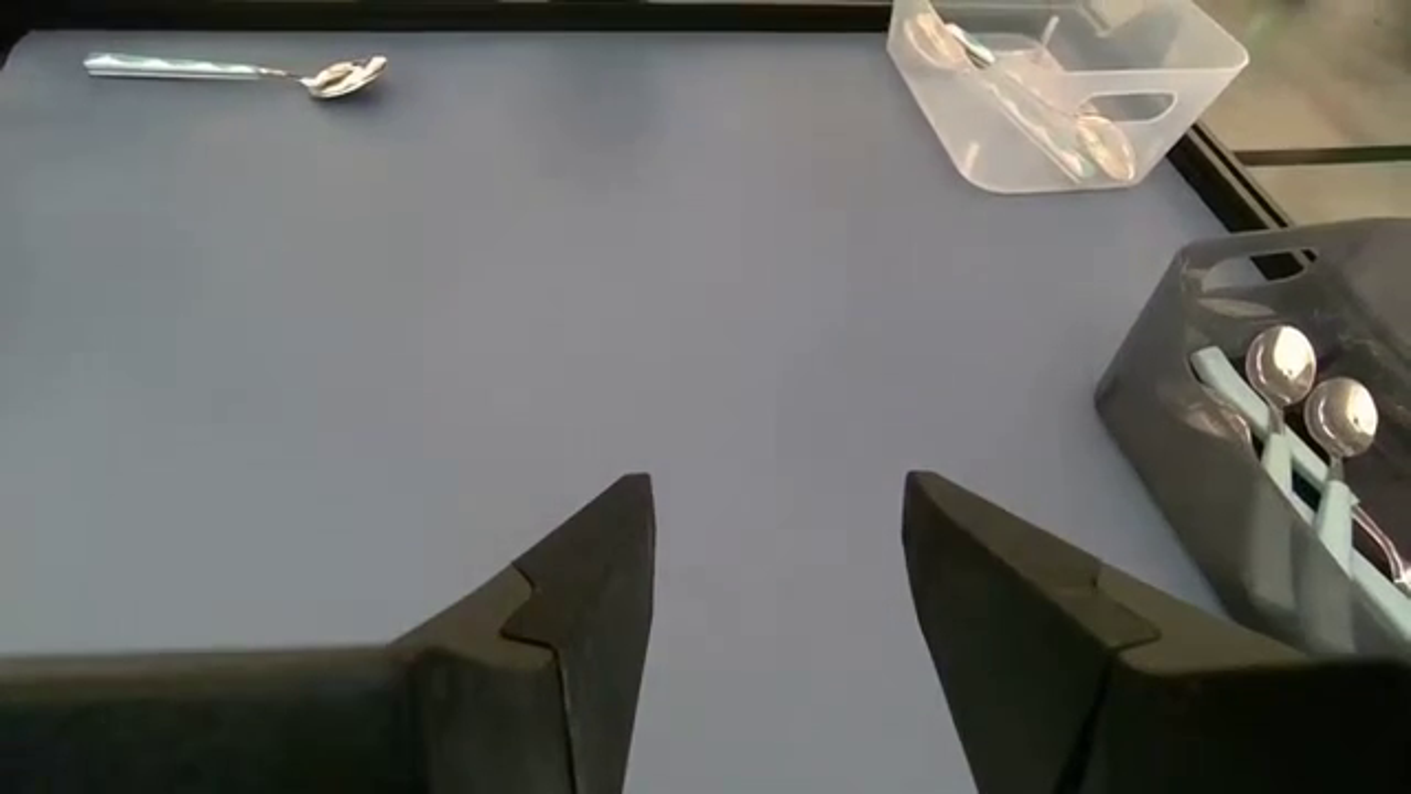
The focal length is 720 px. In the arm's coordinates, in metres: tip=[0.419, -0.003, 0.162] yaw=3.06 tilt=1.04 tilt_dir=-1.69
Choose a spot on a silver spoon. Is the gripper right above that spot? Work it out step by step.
Silver spoon: at (1282, 362)
Spot straight below the gripper: (704, 772)
Error right in the picture: about 0.269 m
Error up in the picture: about 0.169 m
Picture right, in the arm's axes = (cos(yaw), sin(yaw)) = (cos(3.06), sin(3.06)) = (-0.997, 0.082)
Picture up, in the arm's axes = (-sin(yaw), cos(yaw)) = (-0.082, -0.997)
Move = error right * picture right + error up * picture up = 0.269 * (-0.997, 0.082) + 0.169 * (-0.082, -0.997) = (-0.282, -0.146) m
Target = tip + move = (0.419, -0.003) + (-0.282, -0.146) = (0.137, -0.149) m
Length of the move = sqrt((-0.282)^2 + (-0.146)^2) = 0.318 m
Lined up (within 0.02 m)? 0.318 >= 0.02, so no
